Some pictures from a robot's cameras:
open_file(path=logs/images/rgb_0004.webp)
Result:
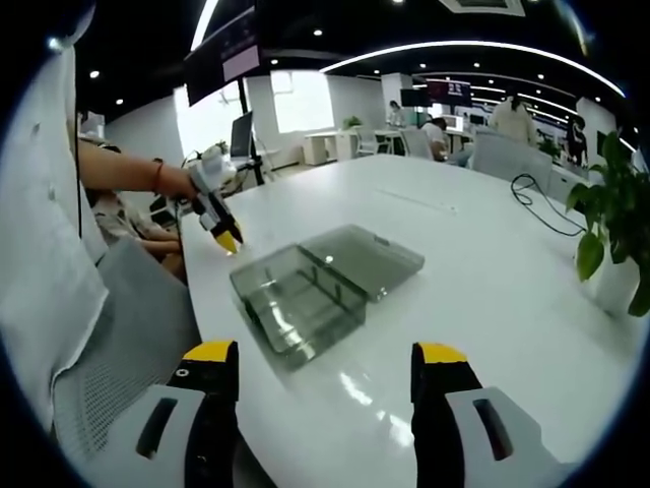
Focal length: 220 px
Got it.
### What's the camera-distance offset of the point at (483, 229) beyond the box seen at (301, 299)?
approx. 93 mm

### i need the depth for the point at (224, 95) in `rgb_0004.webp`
approx. 3476 mm

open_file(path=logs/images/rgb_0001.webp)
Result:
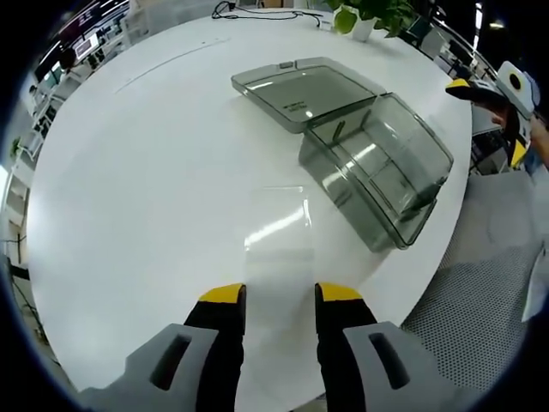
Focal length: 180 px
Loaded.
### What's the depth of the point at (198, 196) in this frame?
approx. 143 mm

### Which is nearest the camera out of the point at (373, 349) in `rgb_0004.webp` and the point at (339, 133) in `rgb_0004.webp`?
the point at (373, 349) in `rgb_0004.webp`

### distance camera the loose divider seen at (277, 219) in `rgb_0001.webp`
approx. 141 mm

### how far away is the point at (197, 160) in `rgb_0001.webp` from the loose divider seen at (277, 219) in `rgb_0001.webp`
approx. 93 mm

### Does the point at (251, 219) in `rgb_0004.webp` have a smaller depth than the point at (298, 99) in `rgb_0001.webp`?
no

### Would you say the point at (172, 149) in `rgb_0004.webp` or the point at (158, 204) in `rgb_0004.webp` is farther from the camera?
the point at (172, 149) in `rgb_0004.webp`

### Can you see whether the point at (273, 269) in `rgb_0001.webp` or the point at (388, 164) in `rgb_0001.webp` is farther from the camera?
the point at (388, 164) in `rgb_0001.webp`

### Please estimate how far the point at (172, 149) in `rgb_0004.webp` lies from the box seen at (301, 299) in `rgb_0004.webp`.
approx. 5049 mm

